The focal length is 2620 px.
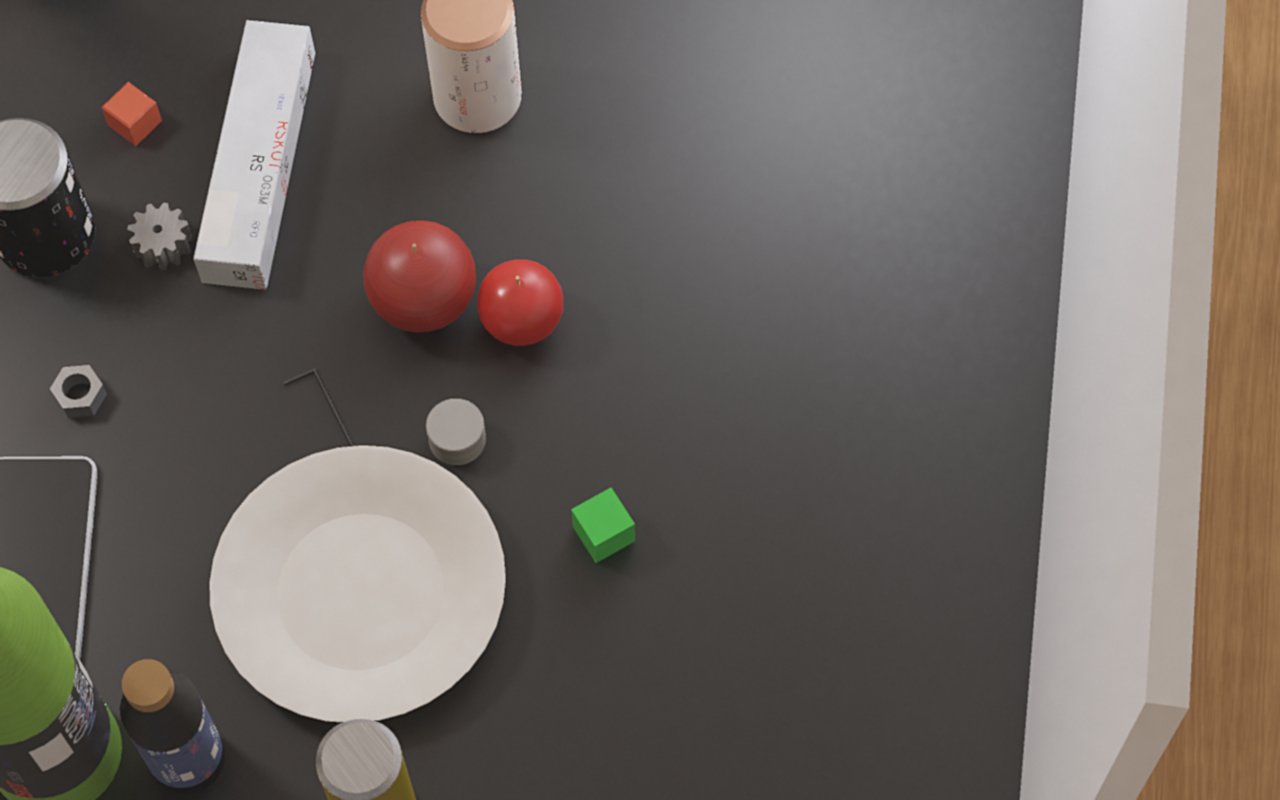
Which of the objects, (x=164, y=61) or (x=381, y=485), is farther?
(x=164, y=61)

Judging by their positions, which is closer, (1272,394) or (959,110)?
(959,110)

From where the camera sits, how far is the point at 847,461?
6.059 feet

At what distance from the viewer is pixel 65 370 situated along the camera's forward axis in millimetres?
1863

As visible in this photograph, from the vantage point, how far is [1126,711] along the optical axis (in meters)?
1.271

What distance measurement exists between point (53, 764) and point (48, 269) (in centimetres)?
40.9

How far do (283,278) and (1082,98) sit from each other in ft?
1.964

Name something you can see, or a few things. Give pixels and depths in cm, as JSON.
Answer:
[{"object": "cylinder", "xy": [456, 431], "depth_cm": 183.0}, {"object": "box", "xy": [255, 155], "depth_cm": 191.2}]

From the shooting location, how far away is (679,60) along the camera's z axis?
1988 millimetres

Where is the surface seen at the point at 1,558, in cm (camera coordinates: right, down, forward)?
(-44.2, 11.0, 181.2)

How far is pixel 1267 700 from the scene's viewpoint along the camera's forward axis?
8.124 ft

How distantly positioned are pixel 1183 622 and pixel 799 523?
61.8cm

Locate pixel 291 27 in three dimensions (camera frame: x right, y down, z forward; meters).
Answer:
(-0.261, -0.278, 1.958)

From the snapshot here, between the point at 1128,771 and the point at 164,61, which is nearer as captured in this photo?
the point at 1128,771

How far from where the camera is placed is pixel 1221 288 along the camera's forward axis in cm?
266.1

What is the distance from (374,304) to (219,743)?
13.03 inches

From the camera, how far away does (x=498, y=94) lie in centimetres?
191.9

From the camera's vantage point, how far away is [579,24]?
200.2cm
